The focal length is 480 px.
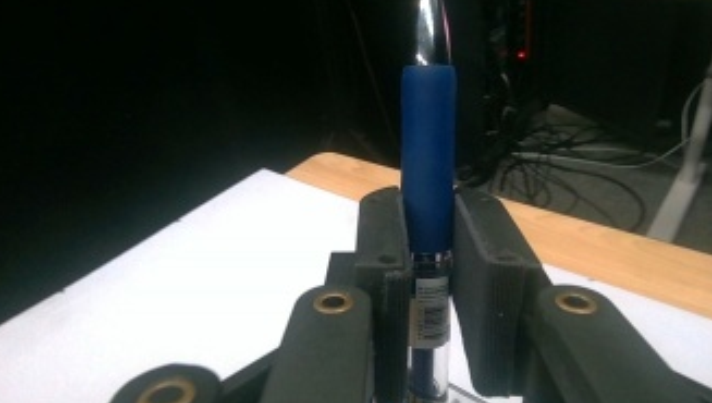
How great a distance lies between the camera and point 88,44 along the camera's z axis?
28.31 inches

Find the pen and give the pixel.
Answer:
[430,142]

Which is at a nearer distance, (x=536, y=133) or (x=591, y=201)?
(x=591, y=201)

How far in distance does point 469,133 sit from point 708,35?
0.750 metres

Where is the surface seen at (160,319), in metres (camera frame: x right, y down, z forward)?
(-0.162, 0.098, 0.401)

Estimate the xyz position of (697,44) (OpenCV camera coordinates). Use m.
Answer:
(1.020, -0.468, 1.354)

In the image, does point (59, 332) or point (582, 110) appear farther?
point (582, 110)

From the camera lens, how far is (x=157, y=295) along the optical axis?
1.402 feet

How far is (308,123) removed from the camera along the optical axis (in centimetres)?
128.8

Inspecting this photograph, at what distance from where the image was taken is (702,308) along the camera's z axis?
1.117 feet

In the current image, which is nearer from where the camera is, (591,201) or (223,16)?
(223,16)

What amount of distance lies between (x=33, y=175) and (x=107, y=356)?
425 millimetres

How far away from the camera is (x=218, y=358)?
35.6 cm

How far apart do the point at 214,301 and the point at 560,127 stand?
1897mm

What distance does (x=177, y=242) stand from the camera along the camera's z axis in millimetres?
489

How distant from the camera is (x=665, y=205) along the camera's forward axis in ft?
4.609

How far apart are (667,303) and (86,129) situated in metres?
0.773

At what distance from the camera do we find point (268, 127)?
1.135 meters
